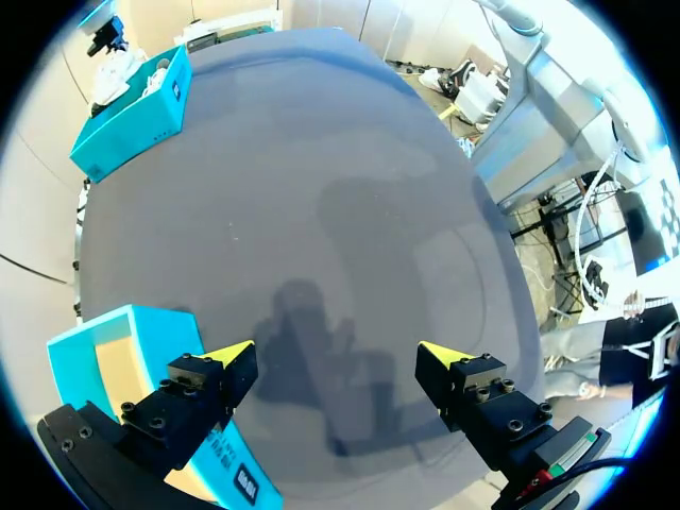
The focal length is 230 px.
The spot at pixel x=432, y=268 closer than 20 cm to the lens?
a. Yes
b. No
b
Can you see whether the spot at pixel x=188, y=136 or the spot at pixel x=424, y=119 is farther from the camera?
a. the spot at pixel x=424, y=119
b. the spot at pixel x=188, y=136
a
closer to camera: the spot at pixel x=243, y=321 or the spot at pixel x=352, y=238?
a. the spot at pixel x=352, y=238
b. the spot at pixel x=243, y=321
b
Now find how far the spot at pixel x=243, y=321 is from the spot at pixel x=188, y=136.
a. 10.1 cm
b. 20.5 cm
c. 41.6 cm
d. 84.7 cm
c
dist the spot at pixel x=177, y=186 to the spot at pixel x=403, y=292?
a. 44.4 cm
b. 29.5 cm
c. 13.0 cm
d. 19.6 cm
a
Can you tell how far the spot at pixel x=403, y=292 is from the camera?
a. 52.1 cm
b. 33.6 cm
b
